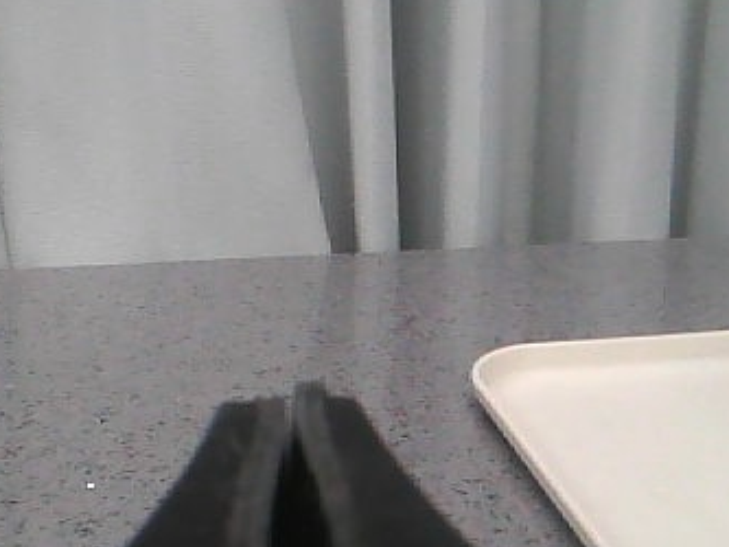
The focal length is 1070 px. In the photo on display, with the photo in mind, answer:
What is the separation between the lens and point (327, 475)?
0.327 feet

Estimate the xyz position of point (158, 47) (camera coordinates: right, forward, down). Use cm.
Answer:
(-11.6, 59.3, -12.8)

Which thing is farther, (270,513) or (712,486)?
(712,486)

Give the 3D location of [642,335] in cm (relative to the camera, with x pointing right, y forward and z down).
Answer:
(12.8, 51.0, 2.8)

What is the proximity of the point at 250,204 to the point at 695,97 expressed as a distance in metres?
0.295

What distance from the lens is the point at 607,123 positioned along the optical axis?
0.667 meters

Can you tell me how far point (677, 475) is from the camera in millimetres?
372

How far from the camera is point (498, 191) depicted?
683 mm

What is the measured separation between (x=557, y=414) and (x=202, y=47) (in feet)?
0.989

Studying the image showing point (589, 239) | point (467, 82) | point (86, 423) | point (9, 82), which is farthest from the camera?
point (589, 239)

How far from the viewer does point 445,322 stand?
1.725 ft

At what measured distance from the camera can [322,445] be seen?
0.107 metres

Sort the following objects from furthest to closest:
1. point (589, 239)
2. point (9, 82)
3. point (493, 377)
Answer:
1. point (589, 239)
2. point (9, 82)
3. point (493, 377)

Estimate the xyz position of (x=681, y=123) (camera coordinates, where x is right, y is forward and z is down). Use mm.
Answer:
(200, 696, -96)

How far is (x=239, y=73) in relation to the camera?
0.603m

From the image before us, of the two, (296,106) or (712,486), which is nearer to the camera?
(712,486)

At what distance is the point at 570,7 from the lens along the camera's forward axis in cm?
66.4

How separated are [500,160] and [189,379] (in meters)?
0.297

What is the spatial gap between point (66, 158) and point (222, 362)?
0.665ft

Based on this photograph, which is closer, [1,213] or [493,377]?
[493,377]

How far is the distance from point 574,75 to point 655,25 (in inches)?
2.24

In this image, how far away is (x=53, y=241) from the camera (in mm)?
618

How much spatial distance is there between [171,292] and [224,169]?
0.290 ft
